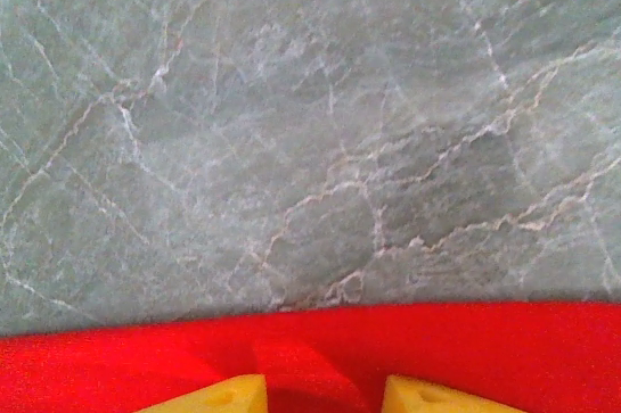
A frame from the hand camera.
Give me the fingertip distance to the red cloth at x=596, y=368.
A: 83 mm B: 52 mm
B
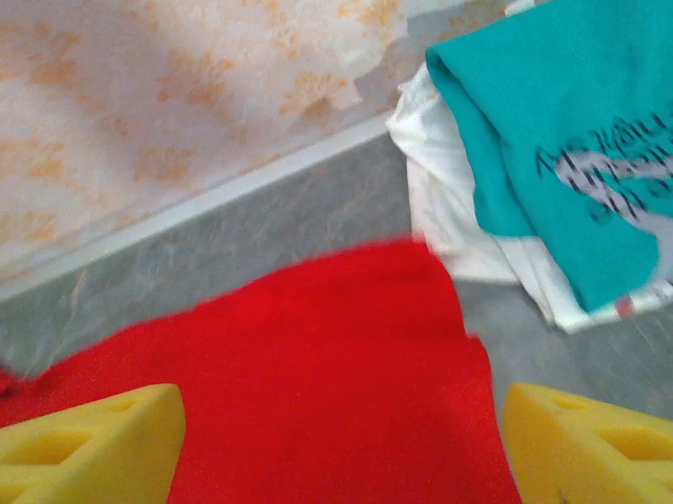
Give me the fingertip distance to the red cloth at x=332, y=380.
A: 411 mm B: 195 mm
B
